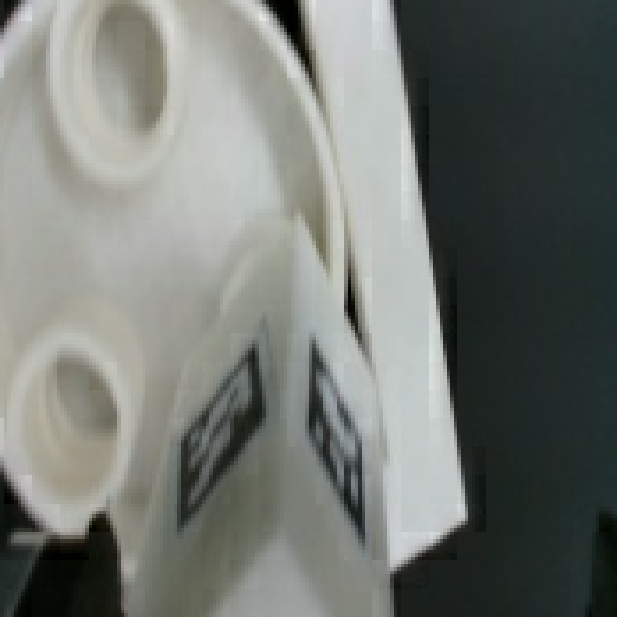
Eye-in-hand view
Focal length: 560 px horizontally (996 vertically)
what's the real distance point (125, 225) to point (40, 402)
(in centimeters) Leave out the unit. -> 3.7
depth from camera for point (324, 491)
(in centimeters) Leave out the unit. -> 10.8
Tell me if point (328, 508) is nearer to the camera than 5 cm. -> no
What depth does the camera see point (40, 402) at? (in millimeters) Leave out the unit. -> 164
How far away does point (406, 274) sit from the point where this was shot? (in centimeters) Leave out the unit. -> 15.5
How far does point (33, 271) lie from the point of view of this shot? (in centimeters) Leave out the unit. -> 16.5
